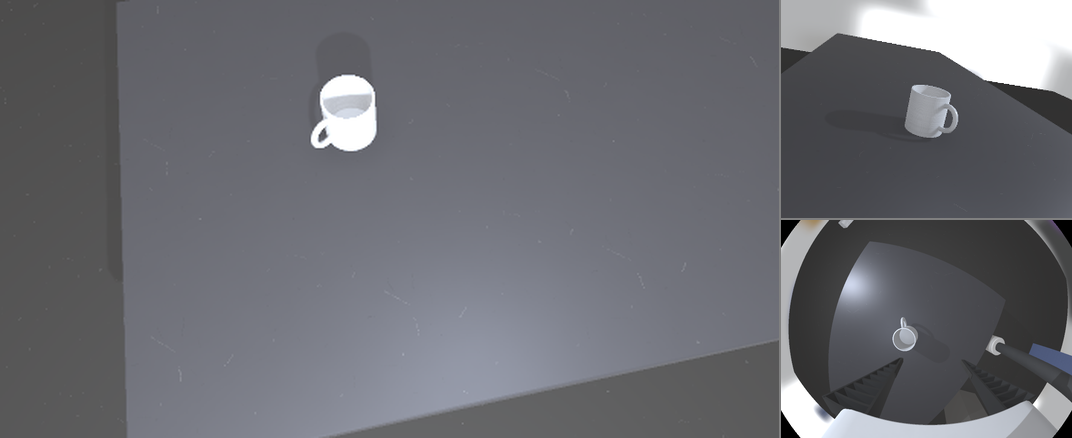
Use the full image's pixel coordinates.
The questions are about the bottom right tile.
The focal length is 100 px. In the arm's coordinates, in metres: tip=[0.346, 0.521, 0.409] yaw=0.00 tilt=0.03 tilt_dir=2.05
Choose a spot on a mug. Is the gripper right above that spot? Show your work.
Mug: pixel (905, 337)
Where the gripper would land: (929, 330)
Error right in the image: about -0.098 m
Error up in the image: about -0.033 m
Image right, in the arm's axes = (cos(yaw), sin(yaw)) = (cos(0.00), sin(0.00)) = (1.000, 0.000)
Image up, in the arm's axes = (-sin(yaw), cos(yaw)) = (0.000, 1.000)
Move = error right * image right + error up * image up = -0.098 * (1.000, 0.000) + (-0.033) * (0.000, 1.000) = (-0.098, -0.033) m
Target = tip + move = (0.346, 0.521) + (-0.098, -0.033) = (0.248, 0.488) m
Distance to move = sqrt((-0.098)^2 + (-0.033)^2) = 0.103 m
Lined up (within 0.02 m)? 0.103 >= 0.02, so no
